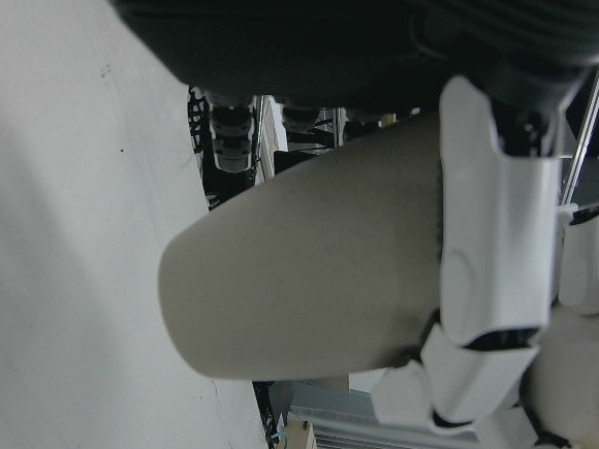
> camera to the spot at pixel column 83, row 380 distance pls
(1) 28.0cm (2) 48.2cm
2
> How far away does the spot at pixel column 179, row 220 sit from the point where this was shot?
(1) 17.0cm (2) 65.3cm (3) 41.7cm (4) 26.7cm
2
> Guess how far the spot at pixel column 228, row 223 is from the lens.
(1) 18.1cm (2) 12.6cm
2
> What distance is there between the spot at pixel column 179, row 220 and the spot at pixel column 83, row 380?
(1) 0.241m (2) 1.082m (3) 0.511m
1
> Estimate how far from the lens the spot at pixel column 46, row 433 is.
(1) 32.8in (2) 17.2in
2
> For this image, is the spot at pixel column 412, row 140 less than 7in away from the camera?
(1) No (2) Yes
2
